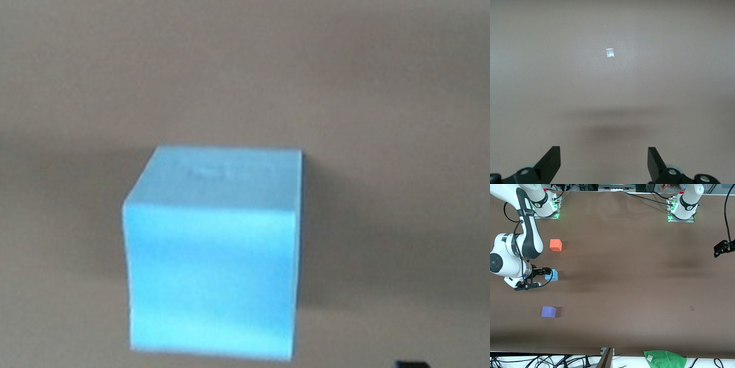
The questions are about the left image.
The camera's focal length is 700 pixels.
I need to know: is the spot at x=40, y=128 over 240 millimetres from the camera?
Yes.
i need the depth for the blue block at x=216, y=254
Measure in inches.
9.7
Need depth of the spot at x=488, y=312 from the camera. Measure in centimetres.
31.6
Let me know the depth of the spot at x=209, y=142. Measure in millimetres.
296
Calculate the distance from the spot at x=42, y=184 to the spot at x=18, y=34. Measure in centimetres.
6.7
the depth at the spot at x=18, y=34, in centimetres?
28.3
